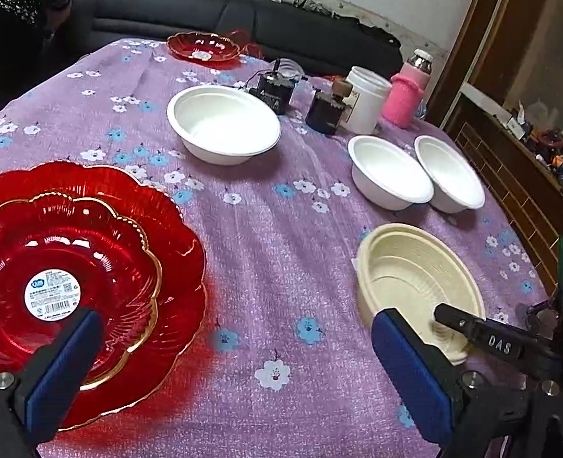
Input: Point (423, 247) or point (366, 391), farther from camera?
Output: Point (423, 247).
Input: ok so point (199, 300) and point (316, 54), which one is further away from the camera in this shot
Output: Point (316, 54).
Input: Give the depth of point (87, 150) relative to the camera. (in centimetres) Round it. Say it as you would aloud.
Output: Thirty centimetres.
